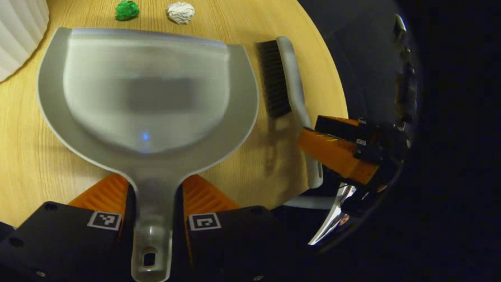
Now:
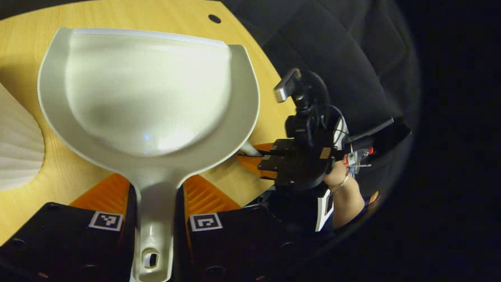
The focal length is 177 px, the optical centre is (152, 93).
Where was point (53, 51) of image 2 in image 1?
moved
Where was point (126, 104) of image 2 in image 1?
moved
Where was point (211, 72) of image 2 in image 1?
moved
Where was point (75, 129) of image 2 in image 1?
moved
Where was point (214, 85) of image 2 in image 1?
moved
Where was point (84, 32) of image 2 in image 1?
moved
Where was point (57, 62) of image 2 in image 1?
moved
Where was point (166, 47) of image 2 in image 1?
moved
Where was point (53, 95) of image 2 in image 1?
moved
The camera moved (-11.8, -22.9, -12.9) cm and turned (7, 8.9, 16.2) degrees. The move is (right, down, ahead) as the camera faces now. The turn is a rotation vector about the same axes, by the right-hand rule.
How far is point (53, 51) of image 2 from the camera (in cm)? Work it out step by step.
Same point in image 1: it moved, so can't triangulate
Depth ≈ 14.0 cm
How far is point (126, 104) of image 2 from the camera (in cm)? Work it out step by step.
Same point in image 1: it moved, so can't triangulate
Depth ≈ 16.2 cm
